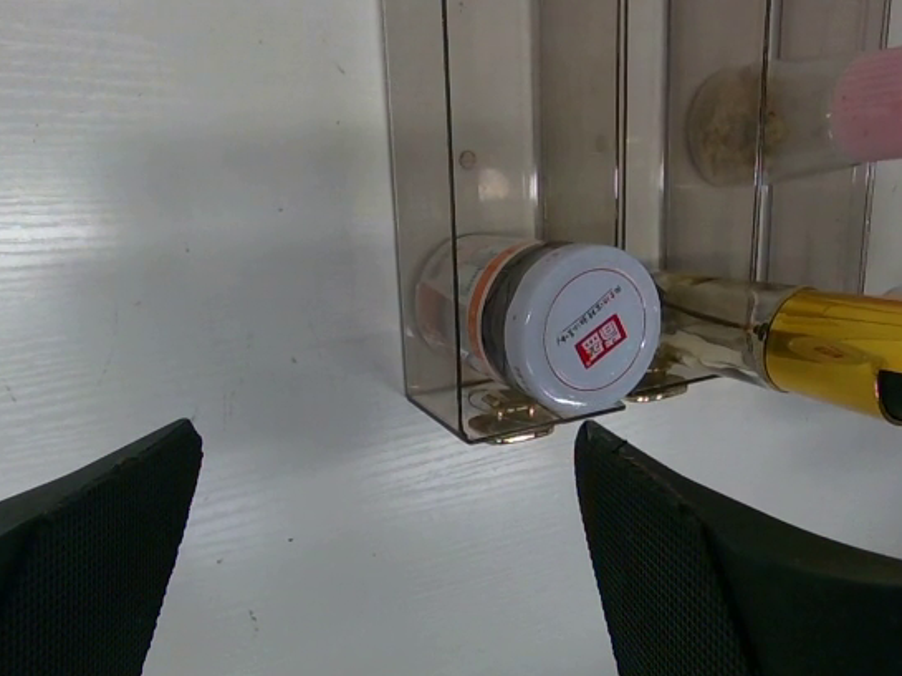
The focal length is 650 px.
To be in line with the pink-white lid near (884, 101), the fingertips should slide 20.1 centimetres to the right.
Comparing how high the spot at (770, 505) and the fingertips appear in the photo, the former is lower.
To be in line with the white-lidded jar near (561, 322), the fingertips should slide 5.9 centimetres to the right.
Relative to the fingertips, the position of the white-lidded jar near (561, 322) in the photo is higher.
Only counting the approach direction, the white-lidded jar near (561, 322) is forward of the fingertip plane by 7.1 centimetres.
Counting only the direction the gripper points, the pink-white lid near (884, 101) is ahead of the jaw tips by 16.9 centimetres.
